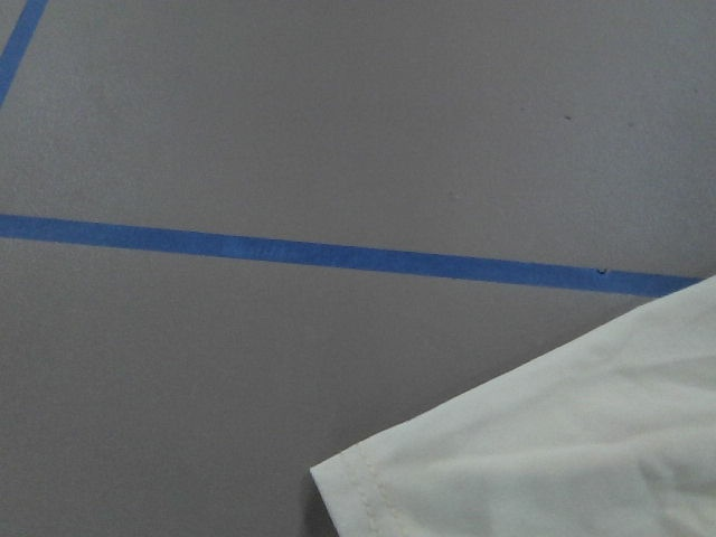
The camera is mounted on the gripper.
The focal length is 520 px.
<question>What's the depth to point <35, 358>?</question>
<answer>approximately 185 mm</answer>
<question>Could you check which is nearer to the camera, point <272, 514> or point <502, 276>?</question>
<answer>point <272, 514></answer>
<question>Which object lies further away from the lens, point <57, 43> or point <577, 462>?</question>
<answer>point <57, 43></answer>
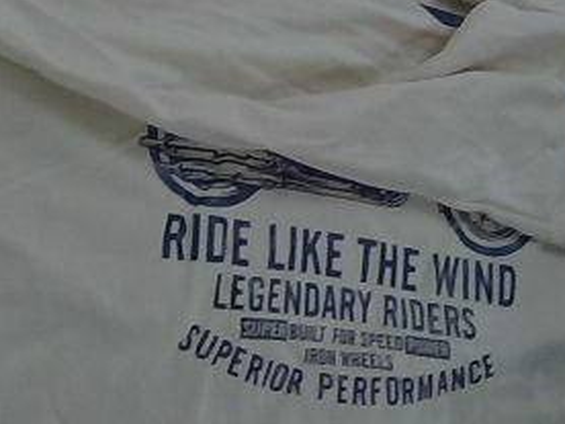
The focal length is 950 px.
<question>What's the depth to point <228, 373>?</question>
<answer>approximately 340 mm</answer>
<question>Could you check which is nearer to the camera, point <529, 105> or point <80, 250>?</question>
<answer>point <80, 250></answer>
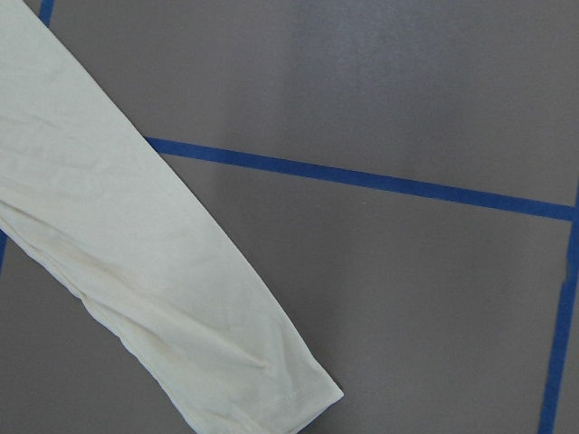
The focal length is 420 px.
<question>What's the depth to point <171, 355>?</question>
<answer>approximately 296 mm</answer>
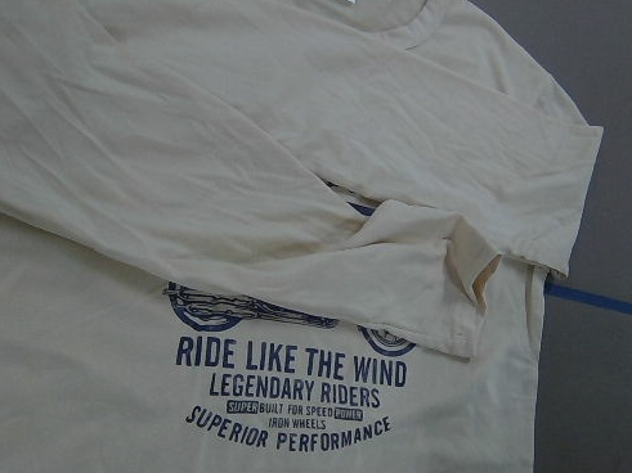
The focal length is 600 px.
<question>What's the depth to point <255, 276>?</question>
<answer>approximately 363 mm</answer>
